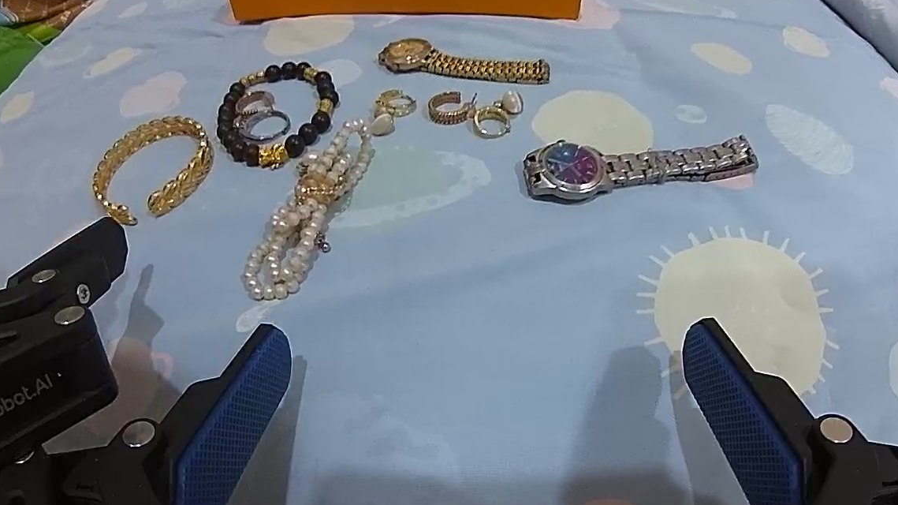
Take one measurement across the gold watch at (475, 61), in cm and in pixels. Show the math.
True size ≈ 8.0 cm
Endpoints: (379, 53), (548, 68)
Size in pixels = √((548 − 379)² + (68 − 53)²) = 170 px
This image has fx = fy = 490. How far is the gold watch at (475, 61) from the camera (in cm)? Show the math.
Depth = focal length × true size / size in pixels = 490 × 8.0 / 170 = 23.1 cm
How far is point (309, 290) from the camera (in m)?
0.140
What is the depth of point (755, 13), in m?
0.287
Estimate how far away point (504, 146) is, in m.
0.184
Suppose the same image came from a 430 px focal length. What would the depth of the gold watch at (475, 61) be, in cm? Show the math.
Depth = focal length × true size / size in pixels = 430 × 8.0 / 170 = 20.2 cm
